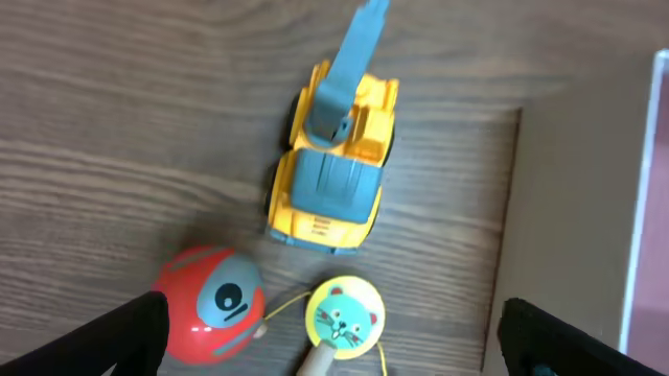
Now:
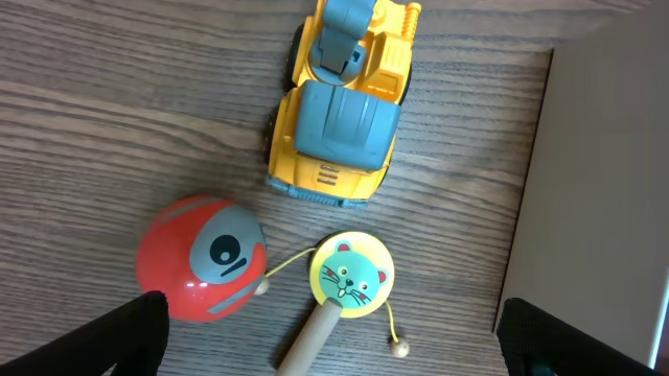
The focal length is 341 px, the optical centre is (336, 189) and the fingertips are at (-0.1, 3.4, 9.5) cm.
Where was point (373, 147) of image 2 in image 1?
[360, 204]
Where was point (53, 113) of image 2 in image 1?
[76, 171]
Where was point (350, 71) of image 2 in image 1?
[339, 138]
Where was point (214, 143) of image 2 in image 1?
[218, 196]
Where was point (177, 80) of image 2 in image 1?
[186, 141]
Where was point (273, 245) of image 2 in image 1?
[271, 290]
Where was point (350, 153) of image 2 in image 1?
[340, 208]
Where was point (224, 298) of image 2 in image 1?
[226, 341]
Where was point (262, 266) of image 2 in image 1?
[262, 310]
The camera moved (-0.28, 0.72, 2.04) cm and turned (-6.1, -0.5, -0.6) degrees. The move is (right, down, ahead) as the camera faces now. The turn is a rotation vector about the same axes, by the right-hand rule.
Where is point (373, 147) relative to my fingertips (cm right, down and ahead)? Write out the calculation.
Match in image 1: (360, 204)
Lens distortion: small
With the camera's turn undone = (360, 204) rotated by (6.1, 0.5, 0.6) degrees = (363, 168)
Disparity in y = 168 − 147 = 21 px
Pixels from centre = 168 − 189 = -21 px
Depth = (focal length × move down − pixels from centre × move ahead) / disparity = (341 × 0.72 − (-21) × 2.04) / 21 = (245.52 − (-42.84)) / 21 = 288.36 / 21 = 13.7 cm
Right of the camera = (x − centre x) × depth / focal length = (373 − 336) × 13.7 / 341 = 1.5 cm
Down from the camera = (y − centre y) × depth / focal length = (147 − 189) × 13.7 / 341 = -1.7 cm
From the fingertips = (right, down, depth) − fingertips = (1.5, -1.7, 13.7) − (-0.1, 3.4, 9.5) = (1.6, -5.1, 4.2) cm
Would the fingertips close on that exact spot? no
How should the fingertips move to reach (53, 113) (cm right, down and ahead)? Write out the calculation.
Match in image 1: (76, 171)
Lens distortion: small
With the camera's turn undone = (76, 171) rotated by (6.1, 0.5, 0.6) degrees = (78, 132)
Disparity in x = 78 − 53 = 25 px
Pixels from centre = 78 − 336 = -258 px
Depth = (focal length × move right − pixels from centre × move ahead) / disparity = (341 × (-0.28) − (-258) × 2.04) / 25 = (-95.48 − (-526.32)) / 25 = 430.84 / 25 = 17.2 cm
Right of the camera ≈ -14.5 cm
Down from the camera ≈ -3.9 cm
From the fingertips = (right, down, depth) − fingertips = (-14.5, -3.9, 17.2) − (-0.1, 3.4, 9.5) = (-14.4, -7.3, 7.7) cm
Would the fingertips close on that exact spot? no
